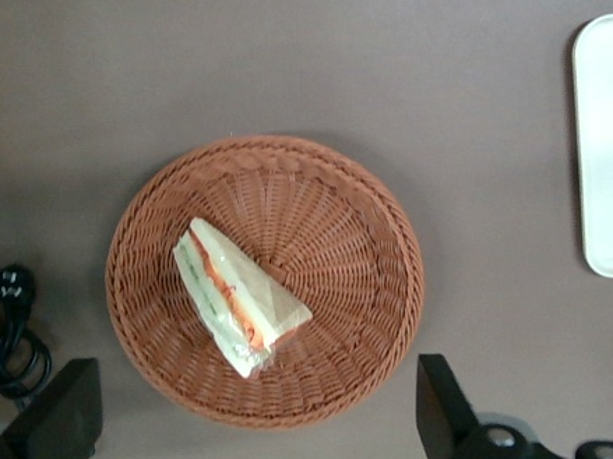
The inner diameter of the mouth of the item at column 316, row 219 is 27 cm.
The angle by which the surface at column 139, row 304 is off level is 60 deg.
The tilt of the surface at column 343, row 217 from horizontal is 6 deg.
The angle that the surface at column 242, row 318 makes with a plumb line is 48 deg.
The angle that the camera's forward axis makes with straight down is 18 deg.
